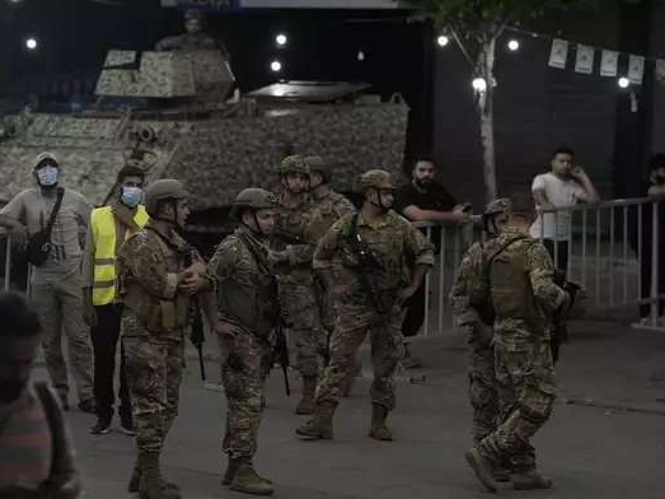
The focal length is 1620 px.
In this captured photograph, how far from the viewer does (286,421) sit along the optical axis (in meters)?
10.8

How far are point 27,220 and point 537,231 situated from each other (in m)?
4.68

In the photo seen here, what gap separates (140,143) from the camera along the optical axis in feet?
58.3

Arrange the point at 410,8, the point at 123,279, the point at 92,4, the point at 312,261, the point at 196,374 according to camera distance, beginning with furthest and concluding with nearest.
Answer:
the point at 92,4
the point at 410,8
the point at 196,374
the point at 312,261
the point at 123,279

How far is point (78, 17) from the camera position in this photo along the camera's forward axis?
1065 inches

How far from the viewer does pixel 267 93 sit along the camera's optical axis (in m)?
21.3

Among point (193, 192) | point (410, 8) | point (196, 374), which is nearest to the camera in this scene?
point (196, 374)

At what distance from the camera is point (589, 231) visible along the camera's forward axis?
16392mm

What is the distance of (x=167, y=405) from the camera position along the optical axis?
8311 mm

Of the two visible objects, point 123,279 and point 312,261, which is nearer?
point 123,279

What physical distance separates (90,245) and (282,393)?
238 centimetres

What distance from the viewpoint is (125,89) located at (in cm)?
1966

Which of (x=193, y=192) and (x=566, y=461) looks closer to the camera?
(x=566, y=461)

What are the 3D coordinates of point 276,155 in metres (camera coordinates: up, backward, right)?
(1.11, -19.23, -0.66)

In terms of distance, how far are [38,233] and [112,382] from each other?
1323 mm

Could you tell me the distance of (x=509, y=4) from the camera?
62.9ft

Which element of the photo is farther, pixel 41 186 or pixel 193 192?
pixel 193 192

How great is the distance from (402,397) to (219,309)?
10.6ft

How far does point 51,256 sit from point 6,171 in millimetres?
7204

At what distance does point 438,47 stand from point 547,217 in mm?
10677

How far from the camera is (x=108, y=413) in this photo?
10210 mm

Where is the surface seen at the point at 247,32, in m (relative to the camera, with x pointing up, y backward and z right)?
(3.61, -27.05, -1.42)

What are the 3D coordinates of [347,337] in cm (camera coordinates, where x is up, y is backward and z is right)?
(-54, -988, 9)
